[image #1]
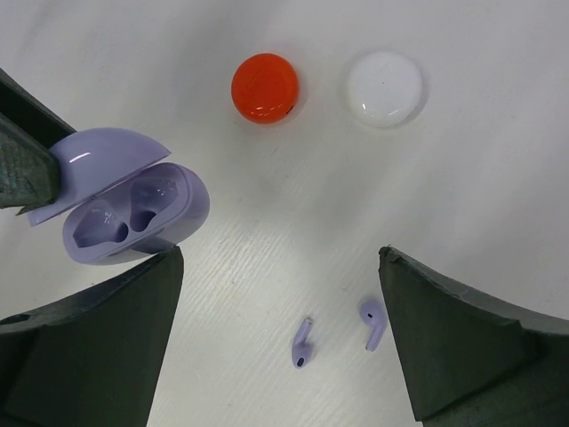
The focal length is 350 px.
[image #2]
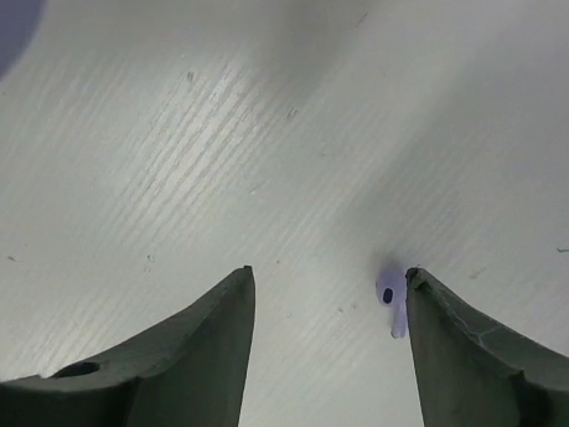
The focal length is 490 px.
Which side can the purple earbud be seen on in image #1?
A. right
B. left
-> A.
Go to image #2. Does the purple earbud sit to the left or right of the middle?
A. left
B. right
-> B.
